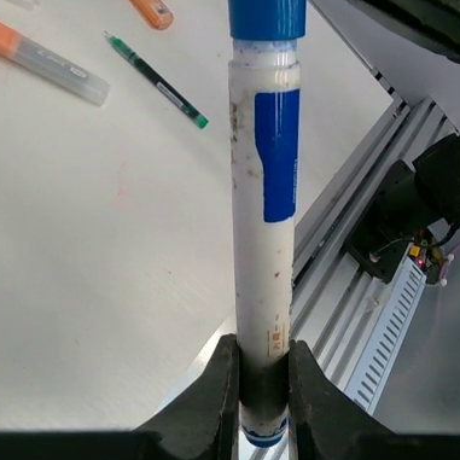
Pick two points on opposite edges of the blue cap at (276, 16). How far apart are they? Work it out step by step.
Physical span ≈ 1.4 cm
Edges: (230, 16), (306, 16)
Apparent span = 306 - 230 = 76 px
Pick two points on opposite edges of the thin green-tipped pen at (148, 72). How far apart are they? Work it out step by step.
Physical span ≈ 11.9 cm
Edges: (108, 35), (205, 126)
Apparent span = √((205 - 108)² + (126 - 35)²) = 133 px
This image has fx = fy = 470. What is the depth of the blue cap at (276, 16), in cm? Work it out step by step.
Depth = focal length · physical span / apparent span = 470 · 1.4 / 76 = 8.7 cm
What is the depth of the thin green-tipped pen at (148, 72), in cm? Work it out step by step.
Depth = focal length · physical span / apparent span = 470 · 11.9 / 133 = 42.1 cm
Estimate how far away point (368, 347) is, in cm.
48.8
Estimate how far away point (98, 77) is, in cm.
40.8
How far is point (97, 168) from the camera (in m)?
0.38
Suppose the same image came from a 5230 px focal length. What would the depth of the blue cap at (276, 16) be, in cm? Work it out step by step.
Depth = focal length · physical span / apparent span = 5230 · 1.4 / 76 = 96.3 cm
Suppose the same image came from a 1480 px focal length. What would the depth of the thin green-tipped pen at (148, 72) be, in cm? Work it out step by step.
Depth = focal length · physical span / apparent span = 1480 · 11.9 / 133 = 132.4 cm
